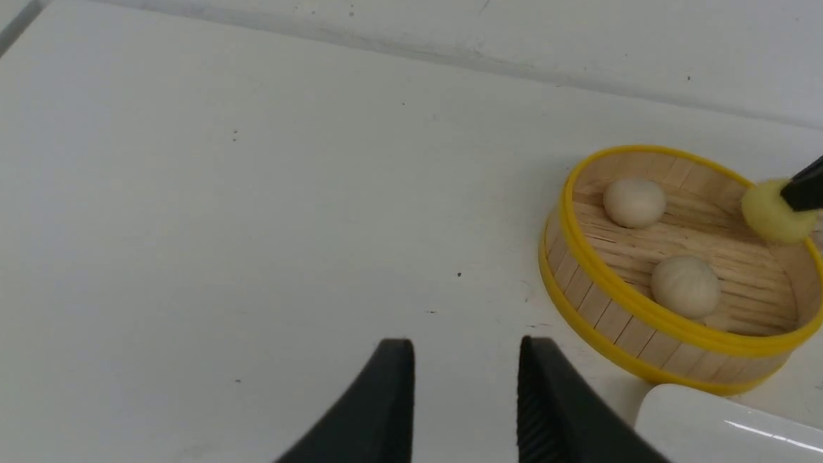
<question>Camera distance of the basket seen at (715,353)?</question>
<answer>0.447 m</answer>
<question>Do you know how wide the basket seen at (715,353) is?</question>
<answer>0.211 m</answer>
